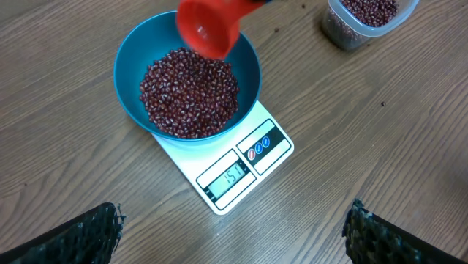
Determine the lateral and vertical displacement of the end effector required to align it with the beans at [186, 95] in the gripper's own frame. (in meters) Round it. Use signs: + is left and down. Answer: [+0.06, +0.02]
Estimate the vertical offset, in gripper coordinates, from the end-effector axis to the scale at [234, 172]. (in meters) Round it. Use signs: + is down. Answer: +0.12
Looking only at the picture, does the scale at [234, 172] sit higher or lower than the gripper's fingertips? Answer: higher
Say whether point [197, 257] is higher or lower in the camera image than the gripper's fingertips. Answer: lower
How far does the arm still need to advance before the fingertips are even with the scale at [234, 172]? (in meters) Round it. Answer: 0.20
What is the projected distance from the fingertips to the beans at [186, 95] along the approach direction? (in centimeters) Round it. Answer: 23
